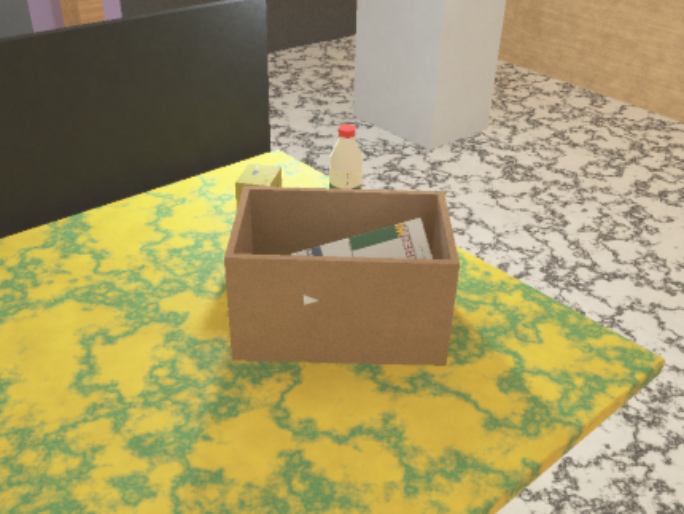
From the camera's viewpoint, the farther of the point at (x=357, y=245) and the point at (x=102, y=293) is the point at (x=102, y=293).
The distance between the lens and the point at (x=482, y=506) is 82 cm.
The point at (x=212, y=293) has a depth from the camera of 116 cm.
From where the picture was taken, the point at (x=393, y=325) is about 99 cm away.
